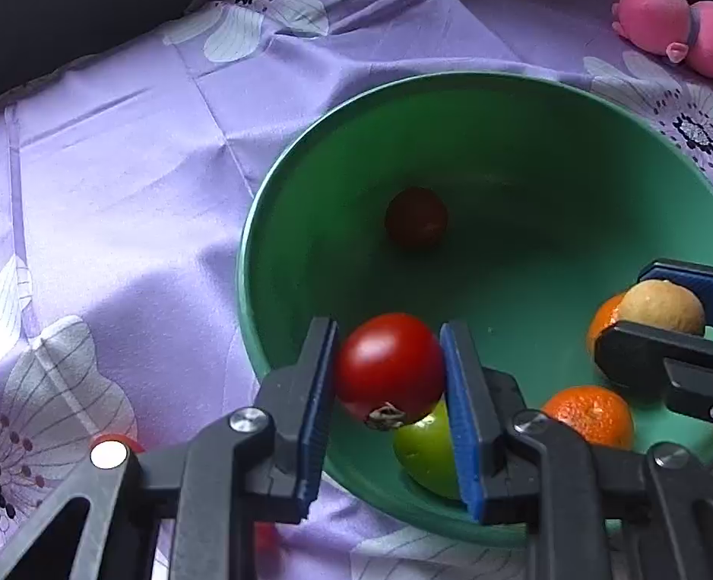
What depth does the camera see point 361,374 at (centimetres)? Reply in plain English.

Point 361,374 lies at roughly 10.6 cm from the camera.

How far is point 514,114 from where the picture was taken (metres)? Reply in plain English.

Relative to the camera, point 514,114 sits at a depth of 0.215 m.

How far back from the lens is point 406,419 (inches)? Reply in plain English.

In camera coordinates, point 406,419 has a depth of 4.3 in.

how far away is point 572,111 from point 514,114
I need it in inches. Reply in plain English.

The actual distance between point 514,114 and point 572,111 is close to 1.2 in.

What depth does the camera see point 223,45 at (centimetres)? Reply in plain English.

Measured from the camera, point 223,45 is 35.7 cm away.

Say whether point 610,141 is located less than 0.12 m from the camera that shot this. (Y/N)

N.

